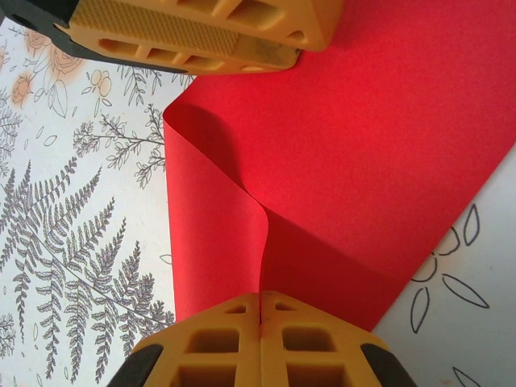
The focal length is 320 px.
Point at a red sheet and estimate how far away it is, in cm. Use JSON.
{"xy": [363, 147], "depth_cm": 8.6}
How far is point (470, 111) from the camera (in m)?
0.075
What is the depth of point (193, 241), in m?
0.111
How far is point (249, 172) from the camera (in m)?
0.104
